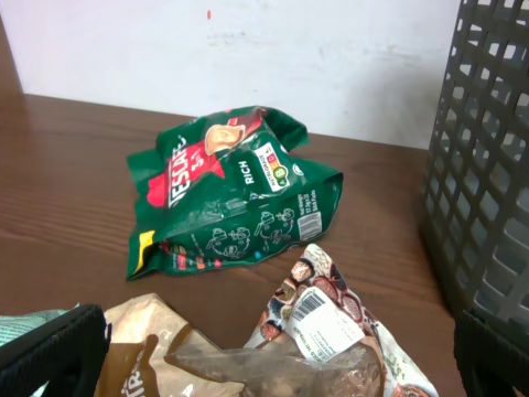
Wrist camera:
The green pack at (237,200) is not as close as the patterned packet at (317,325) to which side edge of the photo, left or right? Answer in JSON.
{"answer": "right"}
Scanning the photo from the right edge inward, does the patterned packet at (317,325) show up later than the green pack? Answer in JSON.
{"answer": "no"}
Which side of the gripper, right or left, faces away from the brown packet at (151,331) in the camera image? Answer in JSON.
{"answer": "right"}
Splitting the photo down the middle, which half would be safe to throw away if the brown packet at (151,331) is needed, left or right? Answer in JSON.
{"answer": "right"}
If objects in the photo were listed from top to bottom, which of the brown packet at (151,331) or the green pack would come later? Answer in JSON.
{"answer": "the brown packet"}
